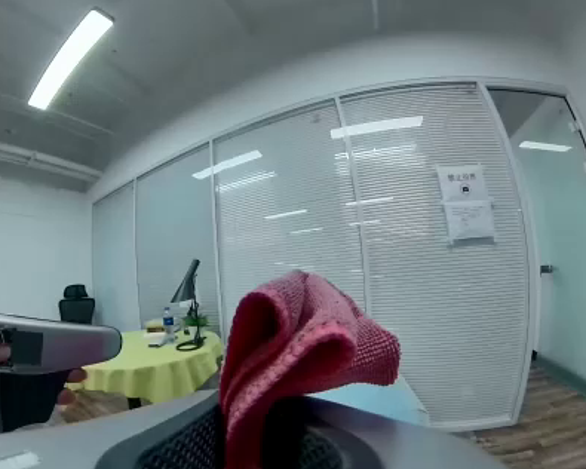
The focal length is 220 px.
> Find the distance between the point at (165,254) and the camera. In feet, please. Digits only.
6.0
> the depth at the point at (169,172) in feet? Digits only.
6.5
> Using depth, how far is the point at (270,223) from the point at (74,229) in feet? Digits only.
9.0
> Would you say the point at (116,267) lies more than 4 feet from where the camera is? True or false?
True
> What's the distance from my viewpoint to the point at (430,165) in feet? Digits only.
4.6
> What's the camera depth reading for the point at (74,229) in feet? Digits only.
7.1
> camera distance: the point at (270,223) less than the point at (98,103)? True or false?
True
